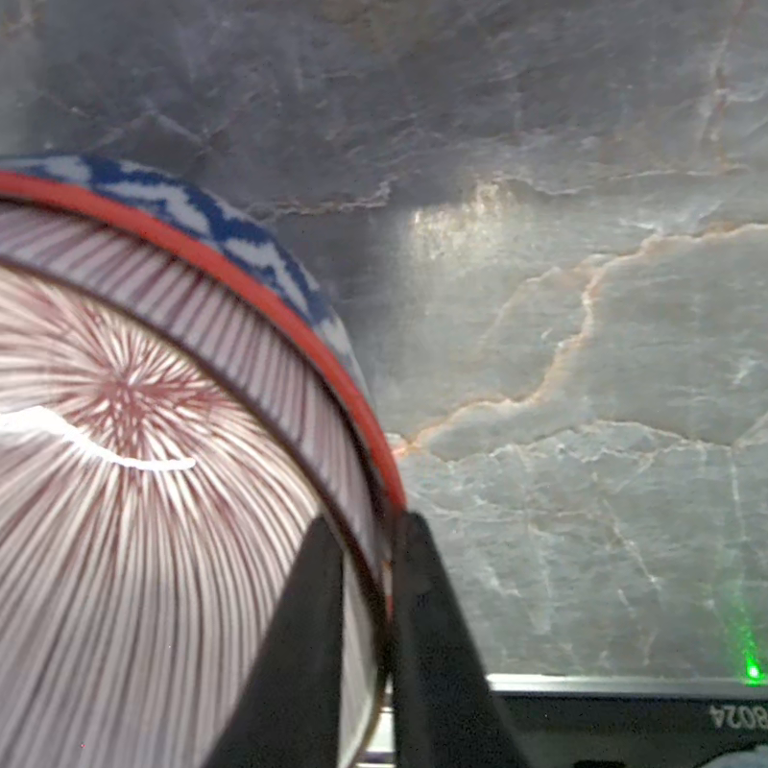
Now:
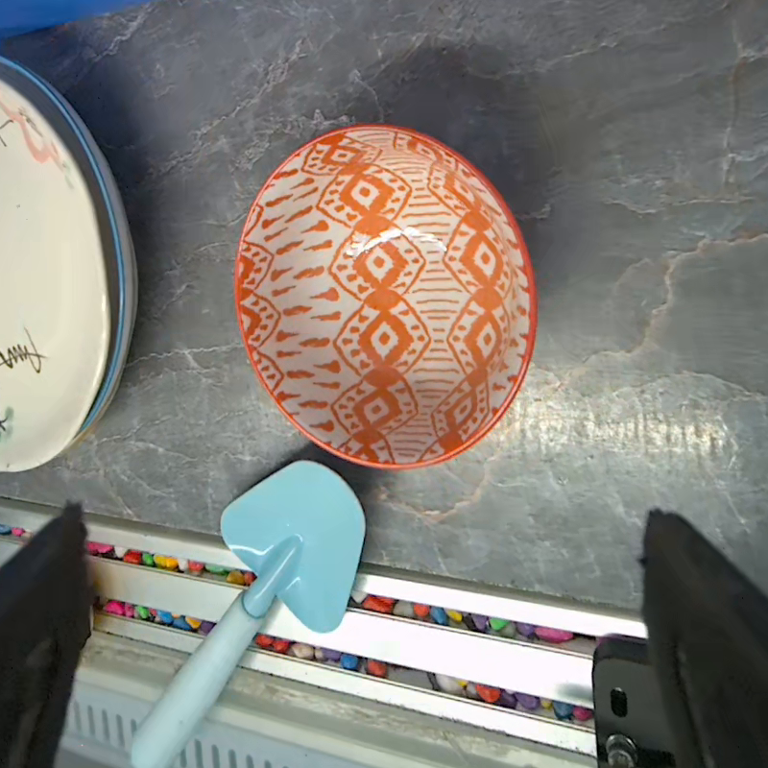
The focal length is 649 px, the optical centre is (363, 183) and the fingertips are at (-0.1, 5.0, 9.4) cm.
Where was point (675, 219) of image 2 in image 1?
[609, 203]
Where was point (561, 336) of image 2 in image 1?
[411, 385]
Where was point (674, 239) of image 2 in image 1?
[604, 236]
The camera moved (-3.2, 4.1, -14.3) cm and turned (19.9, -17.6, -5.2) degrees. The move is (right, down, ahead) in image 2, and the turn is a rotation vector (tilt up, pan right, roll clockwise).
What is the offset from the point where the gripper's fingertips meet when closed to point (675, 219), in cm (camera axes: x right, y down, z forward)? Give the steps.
Same point in image 1: (609, 203)
Lens distortion: small
Without the rotation = (609, 203) rotated by (-19.9, 17.6, 5.2) degrees = (901, 513)
Disparity in y = 513 − 219 = 294 px
Pixels from centre = 513 − 183 = 330 px
Depth = (focal length × move down − pixels from centre × move ahead) ÷ disparity = (649 × 4.1 − 330 × (-14.3)) ÷ 294 = (2660.9 − (-4719)) ÷ 294 = 7379.9 ÷ 294 = 25.1 cm
Right of the camera = (x − centre x) × depth ÷ focal length = (675 − 363) × 25.1 ÷ 649 = 12.1 cm
Down from the camera = (y − centre y) × depth ÷ focal length = (219 − 183) × 25.1 ÷ 649 = 1.4 cm
Offset = (right, down, depth) − fingertips = (12.1, 1.4, 25.1) − (-0.1, 5.0, 9.4) = (12.2, -3.6, 15.7) cm
Is that point where the fingertips would close? no
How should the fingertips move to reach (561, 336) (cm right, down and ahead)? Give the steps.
Same point in image 1: (411, 385)
Lens distortion: small
Without the rotation = (411, 385) rotated by (-19.9, 17.6, 5.2) degrees = (621, 723)
Disparity in y = 723 − 336 = 387 px
Pixels from centre = 723 − 183 = 540 px
Depth = (focal length × move down − pixels from centre × move ahead) ÷ disparity = (649 × 4.1 − 540 × (-14.3)) ÷ 387 = (2660.9 − (-7722)) ÷ 387 = 10382.9 ÷ 387 = 26.8 cm
Right of the camera ≈ 8.2 cm
Down from the camera ≈ 5.9 cm
Offset = (right, down, depth) − fingertips = (8.2, 5.9, 26.8) − (-0.1, 5.0, 9.4) = (8.3, 0.9, 17.4) cm
Is that point where the fingertips would close? no
